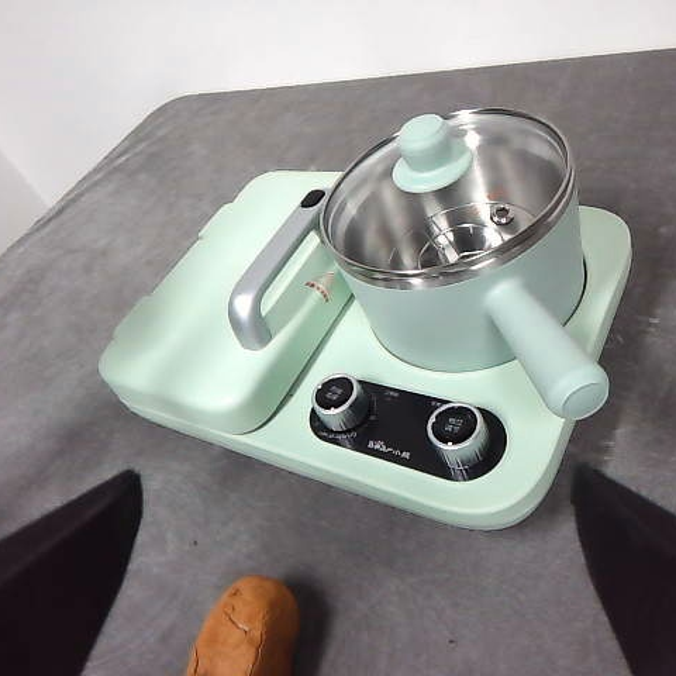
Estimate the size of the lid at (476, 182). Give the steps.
Actual span ≈ 15.5 cm
Edges: (328, 246), (566, 144)
Apparent span = √((566 − 328)² + (246 − 144)²) = 259 px
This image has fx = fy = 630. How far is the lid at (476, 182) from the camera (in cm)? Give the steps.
Distance from the camera = focal length × actual span / apparent span = 630 × 15.5 / 259 = 37.7 cm
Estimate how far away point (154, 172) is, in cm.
90.5
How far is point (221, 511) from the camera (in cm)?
47.0
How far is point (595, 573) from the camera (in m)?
0.11
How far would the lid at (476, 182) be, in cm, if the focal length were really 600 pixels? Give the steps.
Distance from the camera = focal length × actual span / apparent span = 600 × 15.5 / 259 = 35.9 cm
